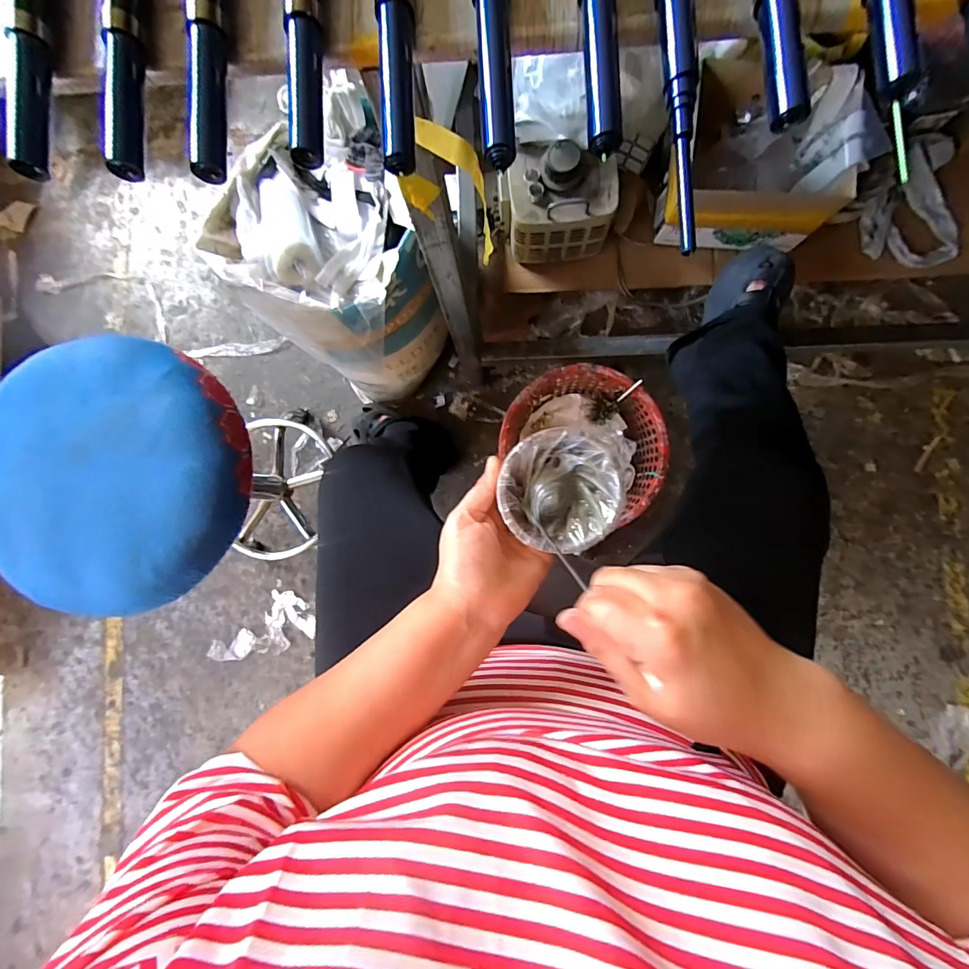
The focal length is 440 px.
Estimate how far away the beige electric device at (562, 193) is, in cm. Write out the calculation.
Endpoints: (561, 138), (560, 262)
Real span: about 22.7 cm
Span in the image = sqrt((561 - 560)^2 + (262 - 138)^2) = 124 px
Distance from the camera = focal length * real span / span in the image = 440 * 22.7 / 124 = 80.5 cm
